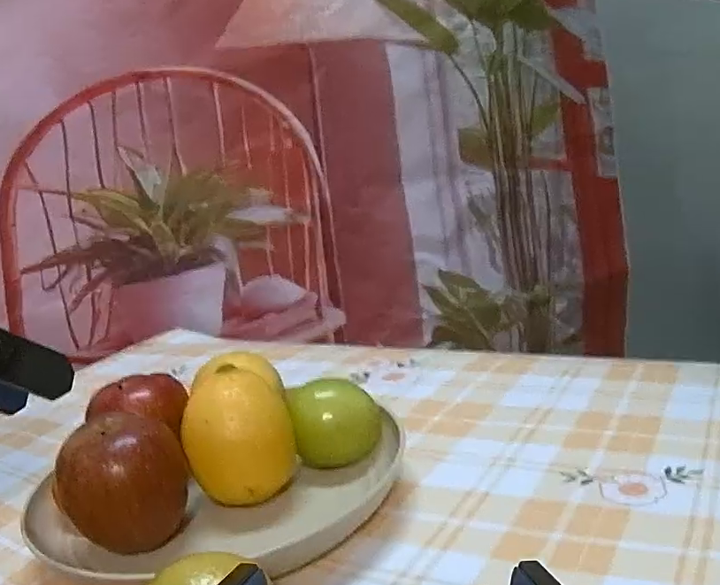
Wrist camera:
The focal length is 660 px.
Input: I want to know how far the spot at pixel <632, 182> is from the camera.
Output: Somewhere near 56.4 inches.
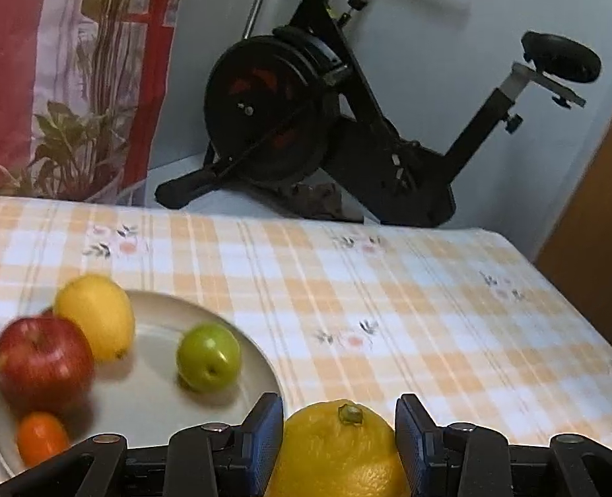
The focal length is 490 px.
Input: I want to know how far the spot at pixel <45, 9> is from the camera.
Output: Somewhere near 24.4 inches.
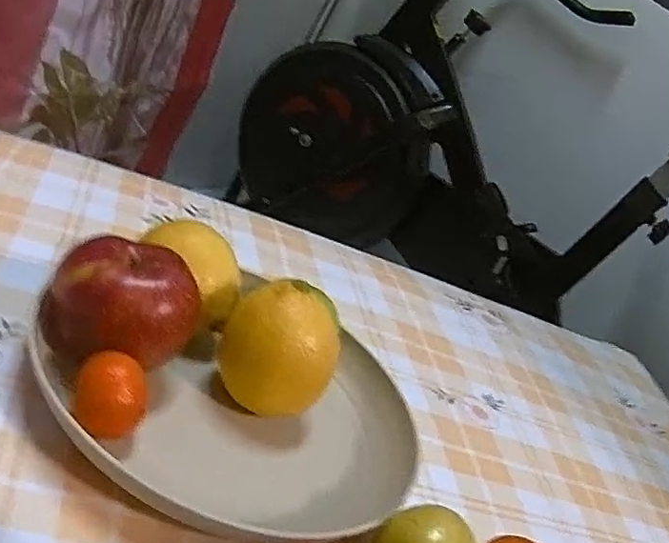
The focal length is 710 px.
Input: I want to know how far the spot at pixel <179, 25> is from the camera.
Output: Somewhere near 39.1 inches.
